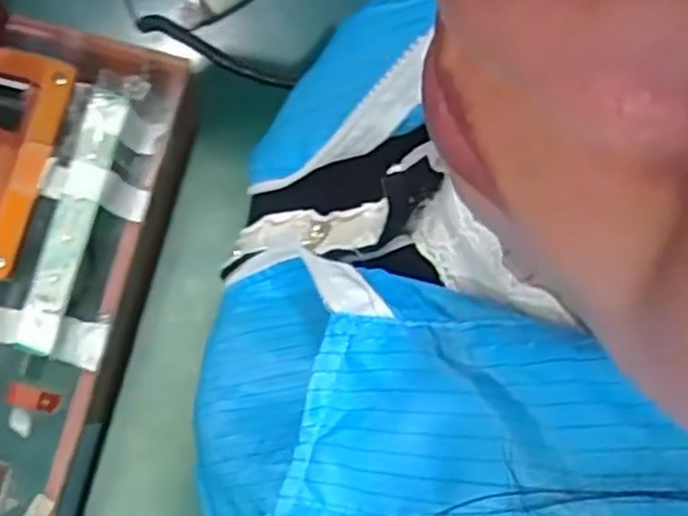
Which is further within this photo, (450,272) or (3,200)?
(3,200)

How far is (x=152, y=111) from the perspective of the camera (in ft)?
1.326

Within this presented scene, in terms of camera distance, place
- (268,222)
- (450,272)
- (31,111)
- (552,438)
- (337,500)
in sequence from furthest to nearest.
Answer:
(31,111), (268,222), (450,272), (337,500), (552,438)

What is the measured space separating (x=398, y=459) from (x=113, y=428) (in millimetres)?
291

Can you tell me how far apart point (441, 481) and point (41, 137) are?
29.1 centimetres

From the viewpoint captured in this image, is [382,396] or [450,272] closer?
[382,396]

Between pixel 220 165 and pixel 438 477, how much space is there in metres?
0.346

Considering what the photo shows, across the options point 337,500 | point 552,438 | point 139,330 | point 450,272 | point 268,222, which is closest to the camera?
point 552,438

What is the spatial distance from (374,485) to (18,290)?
0.249 metres

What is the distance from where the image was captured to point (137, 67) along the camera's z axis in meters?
0.421

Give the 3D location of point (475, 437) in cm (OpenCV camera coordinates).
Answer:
(3.2, 4.5, 19.9)

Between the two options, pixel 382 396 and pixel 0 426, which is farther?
pixel 0 426

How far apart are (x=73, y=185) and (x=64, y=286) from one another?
52 mm

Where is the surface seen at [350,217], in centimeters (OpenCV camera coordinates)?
(0.2, -1.6, 30.0)

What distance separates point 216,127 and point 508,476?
0.366 metres

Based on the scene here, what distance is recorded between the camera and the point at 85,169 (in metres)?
0.363

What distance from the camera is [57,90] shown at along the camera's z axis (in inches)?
15.25

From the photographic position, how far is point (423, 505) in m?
0.201

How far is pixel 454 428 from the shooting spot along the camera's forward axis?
0.202m

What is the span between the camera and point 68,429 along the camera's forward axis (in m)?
0.372

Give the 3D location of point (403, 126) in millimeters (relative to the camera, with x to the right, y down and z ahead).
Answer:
(21, -49, 286)

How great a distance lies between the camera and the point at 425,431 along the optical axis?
0.677ft

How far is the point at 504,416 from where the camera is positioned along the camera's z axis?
0.201 metres
